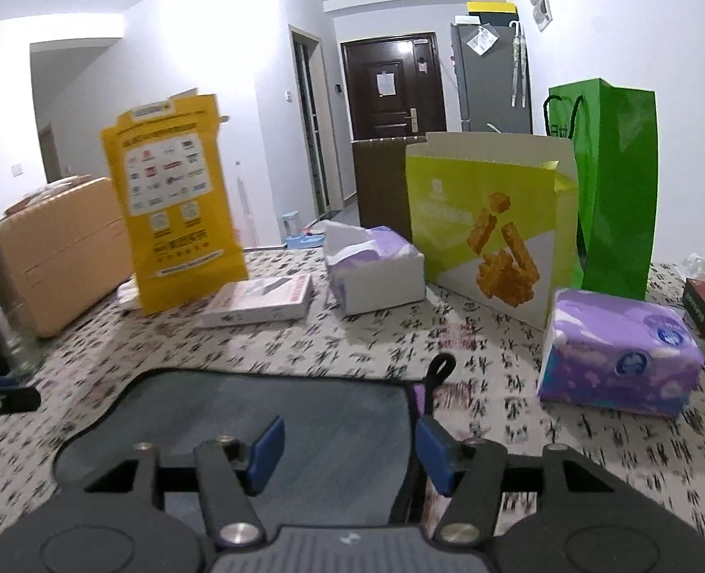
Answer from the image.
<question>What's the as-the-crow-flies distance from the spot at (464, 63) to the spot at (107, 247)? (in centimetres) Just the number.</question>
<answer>281.5</answer>
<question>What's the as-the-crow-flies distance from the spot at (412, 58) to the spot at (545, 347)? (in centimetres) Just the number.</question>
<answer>471.1</answer>
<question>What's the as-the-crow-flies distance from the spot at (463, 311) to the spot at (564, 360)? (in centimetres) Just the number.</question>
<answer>17.6</answer>
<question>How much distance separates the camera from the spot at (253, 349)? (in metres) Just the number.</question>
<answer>0.391</answer>
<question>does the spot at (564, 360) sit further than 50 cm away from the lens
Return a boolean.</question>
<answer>false</answer>
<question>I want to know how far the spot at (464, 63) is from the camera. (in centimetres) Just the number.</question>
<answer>245.5</answer>
